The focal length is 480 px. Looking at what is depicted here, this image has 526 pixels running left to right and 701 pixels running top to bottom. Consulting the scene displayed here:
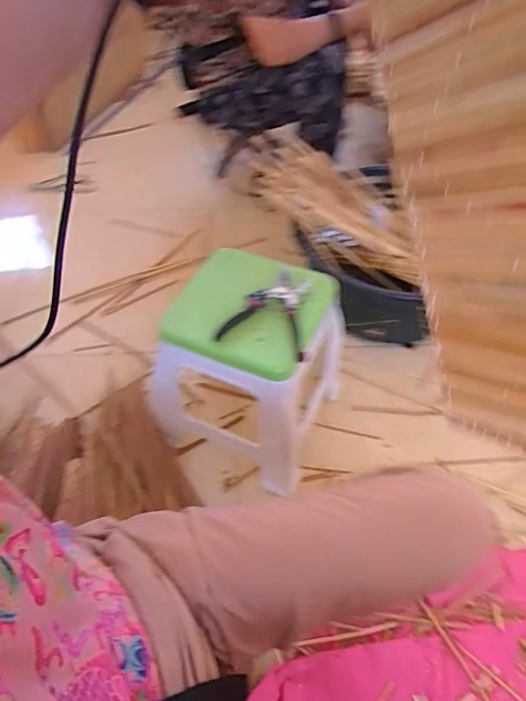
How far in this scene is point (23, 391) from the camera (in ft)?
3.570

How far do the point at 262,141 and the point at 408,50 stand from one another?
1497 mm

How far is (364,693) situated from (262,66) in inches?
58.65

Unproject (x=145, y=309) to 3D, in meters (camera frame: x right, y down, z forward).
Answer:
(-0.317, -0.109, 1.284)

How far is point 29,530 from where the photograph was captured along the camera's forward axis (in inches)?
11.47

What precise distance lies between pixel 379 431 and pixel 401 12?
83.9 centimetres

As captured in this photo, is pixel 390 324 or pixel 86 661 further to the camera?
pixel 390 324

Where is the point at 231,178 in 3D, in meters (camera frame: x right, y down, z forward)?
(-0.111, -0.598, 1.690)

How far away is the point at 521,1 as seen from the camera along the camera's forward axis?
9.35 inches

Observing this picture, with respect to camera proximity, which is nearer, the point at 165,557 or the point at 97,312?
the point at 165,557

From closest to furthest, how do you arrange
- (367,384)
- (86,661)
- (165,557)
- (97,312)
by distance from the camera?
(86,661) → (165,557) → (367,384) → (97,312)

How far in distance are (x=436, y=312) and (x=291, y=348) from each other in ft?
1.260

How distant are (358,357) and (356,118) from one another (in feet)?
4.418

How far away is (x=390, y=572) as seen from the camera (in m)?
0.443

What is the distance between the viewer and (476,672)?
74.9 centimetres

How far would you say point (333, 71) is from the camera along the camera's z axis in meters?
1.229

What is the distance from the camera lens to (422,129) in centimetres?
31.6

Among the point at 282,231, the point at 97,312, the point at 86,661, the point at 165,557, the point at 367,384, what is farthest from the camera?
the point at 282,231

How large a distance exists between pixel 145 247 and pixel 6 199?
0.586m

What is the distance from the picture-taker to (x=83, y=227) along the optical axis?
1.557m

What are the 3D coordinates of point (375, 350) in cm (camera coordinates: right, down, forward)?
(28.1, 0.2, 120.5)

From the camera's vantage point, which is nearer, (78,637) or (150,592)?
(78,637)

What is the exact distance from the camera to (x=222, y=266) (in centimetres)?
88.3
